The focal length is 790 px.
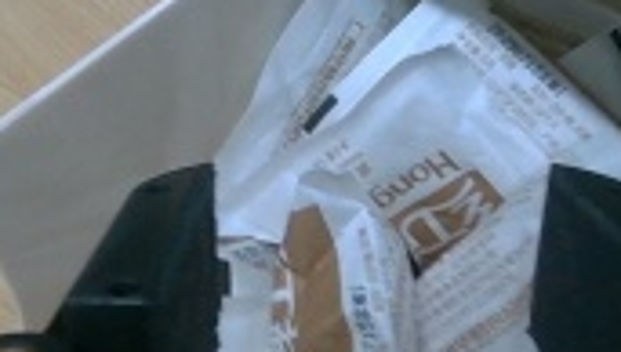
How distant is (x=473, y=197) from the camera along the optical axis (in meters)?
0.162

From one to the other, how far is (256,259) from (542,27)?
8.2 cm

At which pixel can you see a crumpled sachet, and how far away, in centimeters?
(343,324), 13.6 centimeters

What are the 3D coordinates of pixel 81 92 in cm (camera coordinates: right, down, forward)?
(-3.8, -1.4, 13.0)

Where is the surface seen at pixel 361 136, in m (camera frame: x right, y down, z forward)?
(0.010, -0.008, 0.158)

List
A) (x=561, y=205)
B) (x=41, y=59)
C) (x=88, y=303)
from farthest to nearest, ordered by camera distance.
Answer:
(x=41, y=59) → (x=561, y=205) → (x=88, y=303)

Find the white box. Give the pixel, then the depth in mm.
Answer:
[74,168], 138 mm

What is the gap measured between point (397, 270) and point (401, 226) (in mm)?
26

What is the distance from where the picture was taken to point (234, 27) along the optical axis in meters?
0.152

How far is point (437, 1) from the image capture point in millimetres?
171

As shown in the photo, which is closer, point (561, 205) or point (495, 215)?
point (561, 205)

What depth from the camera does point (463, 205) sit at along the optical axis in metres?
0.163

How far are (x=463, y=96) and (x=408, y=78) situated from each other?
1.1cm

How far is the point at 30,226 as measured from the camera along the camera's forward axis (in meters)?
0.136

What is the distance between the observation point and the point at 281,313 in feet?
0.477

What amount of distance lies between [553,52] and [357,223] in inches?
2.66

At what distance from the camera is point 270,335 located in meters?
0.146

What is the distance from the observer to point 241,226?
0.531 ft

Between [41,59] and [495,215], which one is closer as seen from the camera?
[495,215]
